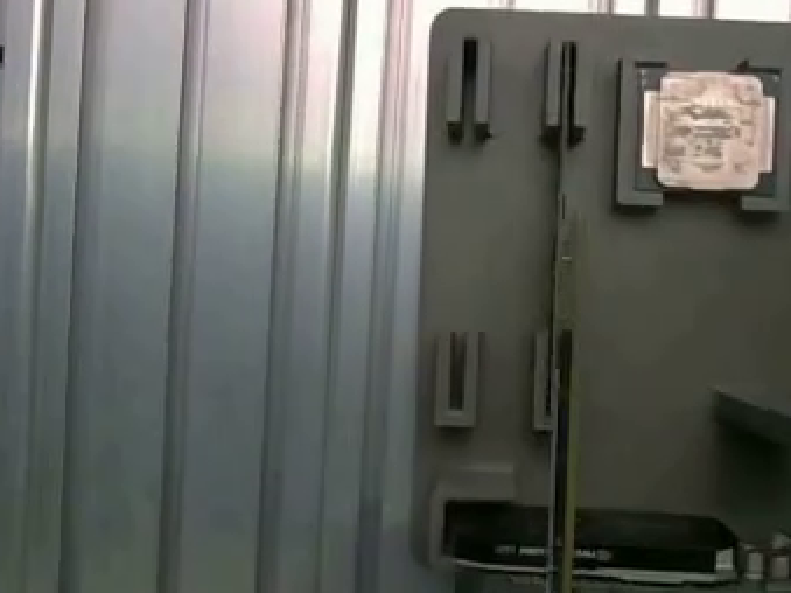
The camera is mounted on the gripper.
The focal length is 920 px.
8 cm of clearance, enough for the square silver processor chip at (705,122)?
yes
